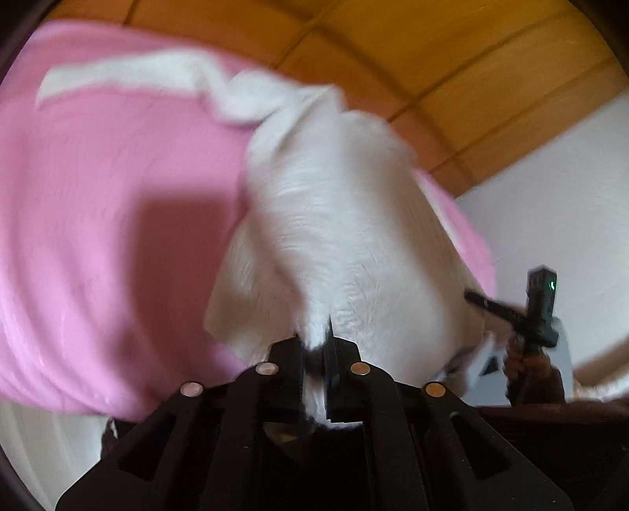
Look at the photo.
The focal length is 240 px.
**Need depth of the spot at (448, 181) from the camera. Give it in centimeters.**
Around 94cm.

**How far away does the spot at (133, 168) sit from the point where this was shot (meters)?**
Its depth is about 0.14m.

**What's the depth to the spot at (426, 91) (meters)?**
About 0.49m from the camera.

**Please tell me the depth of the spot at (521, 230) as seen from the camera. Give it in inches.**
That's 32in.

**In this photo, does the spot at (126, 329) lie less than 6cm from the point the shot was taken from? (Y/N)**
N

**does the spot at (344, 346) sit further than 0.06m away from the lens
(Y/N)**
Y

